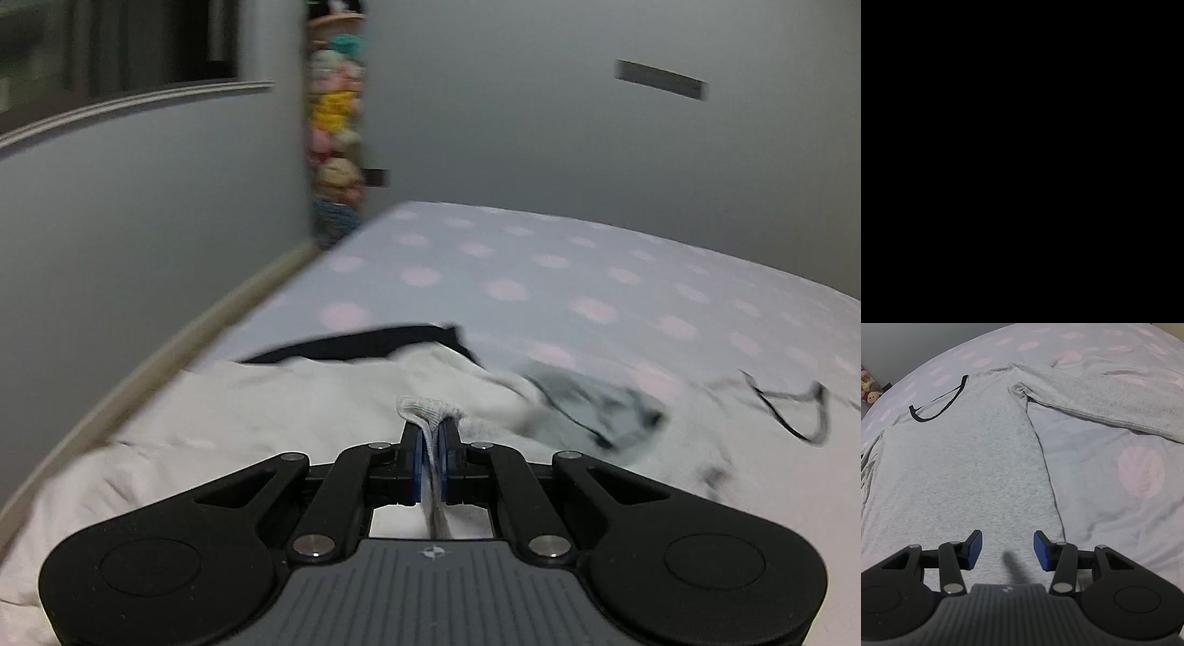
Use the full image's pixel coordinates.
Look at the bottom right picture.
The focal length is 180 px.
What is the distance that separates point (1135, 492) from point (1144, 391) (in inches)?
7.54

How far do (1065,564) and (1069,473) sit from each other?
0.538ft

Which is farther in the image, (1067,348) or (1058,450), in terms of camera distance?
(1067,348)

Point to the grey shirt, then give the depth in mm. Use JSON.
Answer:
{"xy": [962, 472], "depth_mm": 271}

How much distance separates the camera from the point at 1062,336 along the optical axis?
39.9cm

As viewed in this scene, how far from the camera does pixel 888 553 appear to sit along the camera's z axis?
229 millimetres

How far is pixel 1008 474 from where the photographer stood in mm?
246

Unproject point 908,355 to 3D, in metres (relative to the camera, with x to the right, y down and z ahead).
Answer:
(-1.007, -1.203, 1.151)

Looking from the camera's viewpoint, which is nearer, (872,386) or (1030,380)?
(1030,380)

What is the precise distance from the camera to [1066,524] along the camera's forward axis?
7.90 inches

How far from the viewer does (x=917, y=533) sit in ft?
0.774

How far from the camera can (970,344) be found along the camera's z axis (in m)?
0.605

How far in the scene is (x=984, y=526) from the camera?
22.1cm

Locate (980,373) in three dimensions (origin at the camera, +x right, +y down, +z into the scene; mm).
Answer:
(-95, -263, 376)

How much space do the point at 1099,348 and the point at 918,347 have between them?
1.591 metres

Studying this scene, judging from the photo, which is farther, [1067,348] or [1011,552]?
[1067,348]

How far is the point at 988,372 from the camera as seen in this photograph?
37.1 cm

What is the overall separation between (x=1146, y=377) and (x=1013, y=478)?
0.319m
